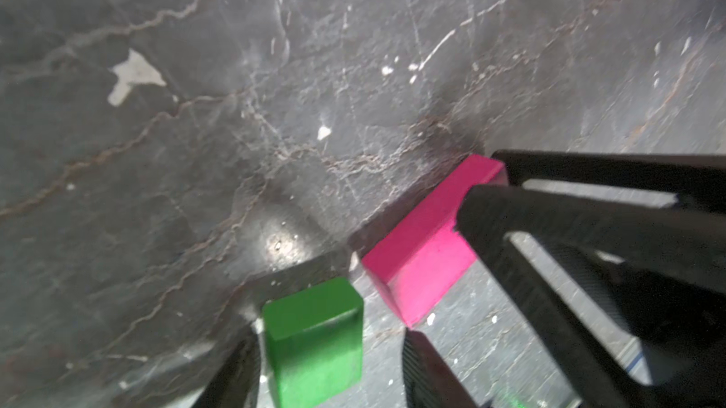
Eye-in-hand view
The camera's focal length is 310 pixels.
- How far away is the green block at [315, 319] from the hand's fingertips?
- 1.9 cm.
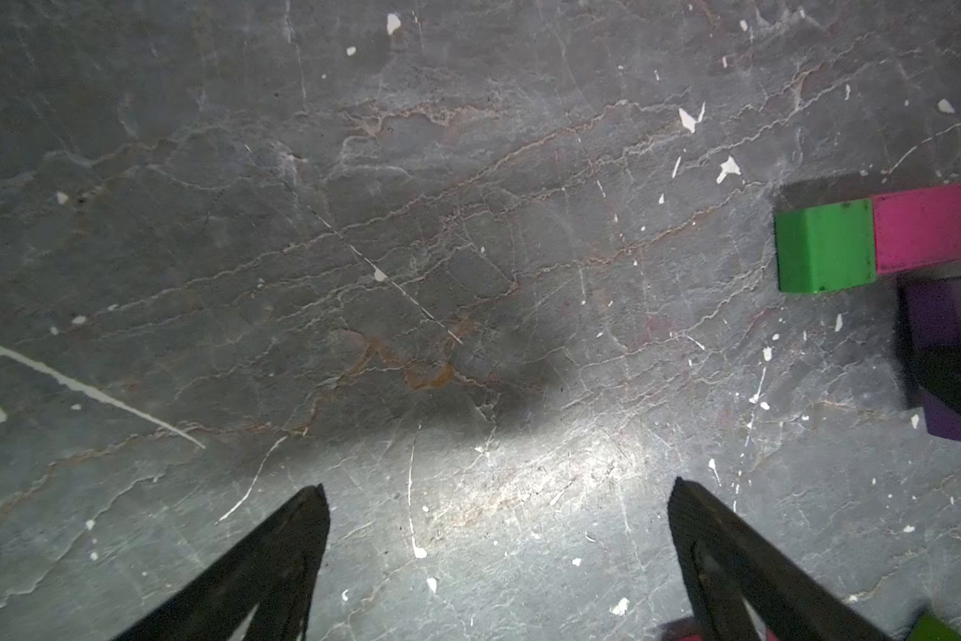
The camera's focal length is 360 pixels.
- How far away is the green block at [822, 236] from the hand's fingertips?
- 14.6 cm.
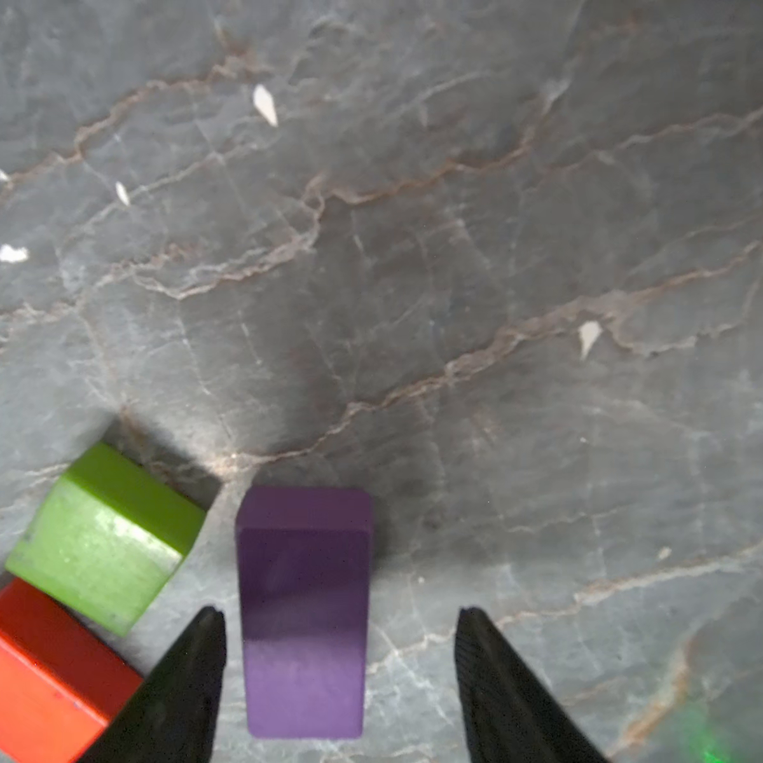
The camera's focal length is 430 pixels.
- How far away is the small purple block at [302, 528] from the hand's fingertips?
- 2.7 cm.
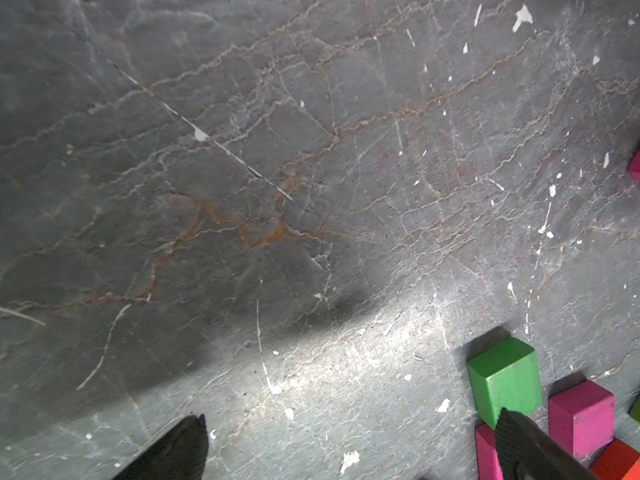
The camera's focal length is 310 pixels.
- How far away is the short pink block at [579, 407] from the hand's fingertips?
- 14.4 cm.
